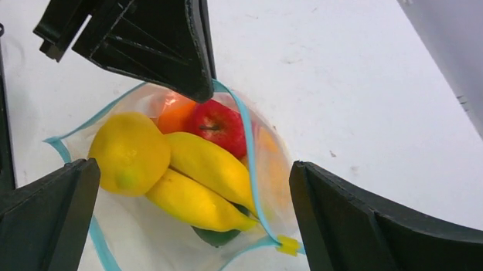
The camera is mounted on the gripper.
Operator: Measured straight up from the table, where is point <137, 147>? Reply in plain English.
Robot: Its height is 17.1 cm.
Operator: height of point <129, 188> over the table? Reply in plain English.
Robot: It's 16.3 cm up.
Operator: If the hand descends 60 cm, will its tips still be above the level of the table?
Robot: No
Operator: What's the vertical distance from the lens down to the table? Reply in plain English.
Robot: The camera is at 42.4 cm.
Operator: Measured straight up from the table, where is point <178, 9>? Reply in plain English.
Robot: It's 30.1 cm up.
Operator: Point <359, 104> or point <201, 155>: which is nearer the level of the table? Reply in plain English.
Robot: Point <359, 104> is lower.
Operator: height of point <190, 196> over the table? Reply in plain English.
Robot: Its height is 14.5 cm.
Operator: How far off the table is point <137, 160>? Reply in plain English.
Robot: It's 17.0 cm up.
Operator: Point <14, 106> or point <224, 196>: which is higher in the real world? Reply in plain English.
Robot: Point <224, 196> is higher.
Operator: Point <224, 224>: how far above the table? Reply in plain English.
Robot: Its height is 14.3 cm.
